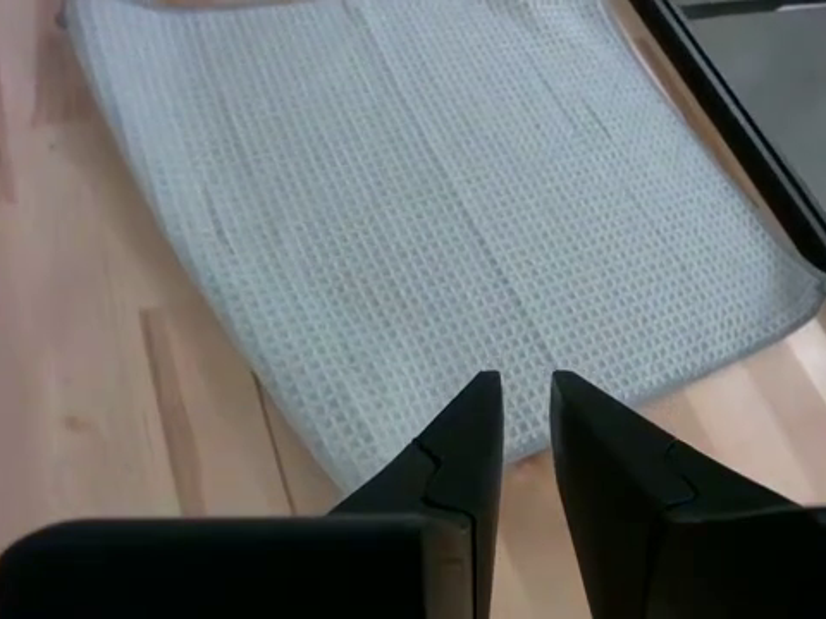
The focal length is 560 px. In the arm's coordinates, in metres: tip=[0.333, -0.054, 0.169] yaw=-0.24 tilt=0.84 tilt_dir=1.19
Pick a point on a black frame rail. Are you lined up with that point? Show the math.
Black frame rail: pixel (797, 205)
Going straight down, the gripper lands at: (446, 516)
Gap right in the image ≈ 0.238 m
Gap up in the image ≈ 0.206 m
Image right, in the arm's axes = (cos(yaw), sin(yaw)) = (cos(-0.24), sin(-0.24)) = (0.971, -0.238)
Image up, in the arm's axes = (-sin(yaw), cos(yaw)) = (0.238, 0.971)
Move = gap right * image right + gap up * image up = 0.238 * (0.971, -0.238) + 0.206 * (0.238, 0.971) = (0.280, 0.143) m
New position = tip + move = (0.333, -0.054) + (0.280, 0.143) = (0.613, 0.089) m
Distance to move = sqrt(0.280^2 + 0.143^2) = 0.314 m
Lined up (within 0.02 m)? 0.314 >= 0.02, so no
